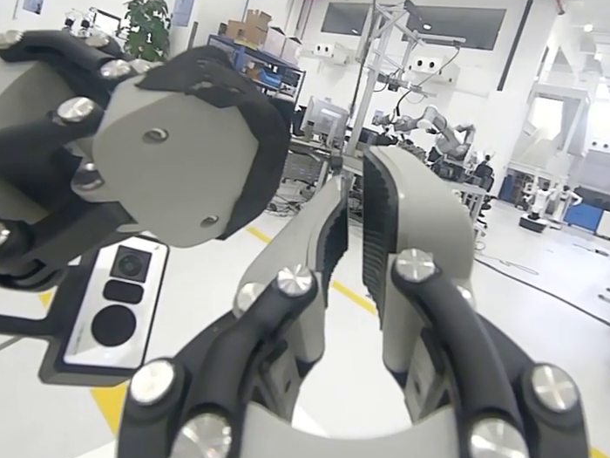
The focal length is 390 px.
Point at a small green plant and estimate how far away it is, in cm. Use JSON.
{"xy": [147, 22], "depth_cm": 483.3}
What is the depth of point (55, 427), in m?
1.067
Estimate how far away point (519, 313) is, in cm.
309.1
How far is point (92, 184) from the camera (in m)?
0.097
